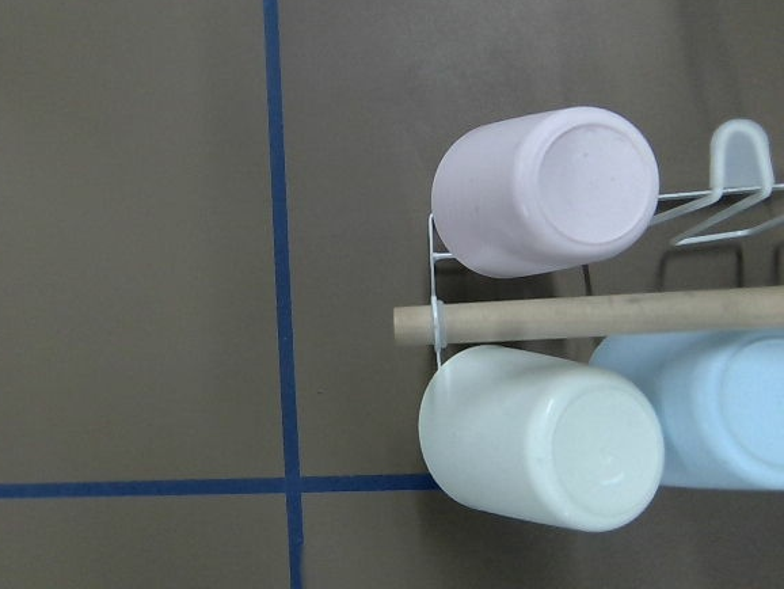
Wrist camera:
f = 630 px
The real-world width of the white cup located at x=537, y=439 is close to 0.060 m.
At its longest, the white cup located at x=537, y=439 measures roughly 0.103 m.
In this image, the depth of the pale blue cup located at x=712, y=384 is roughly 0.212 m.
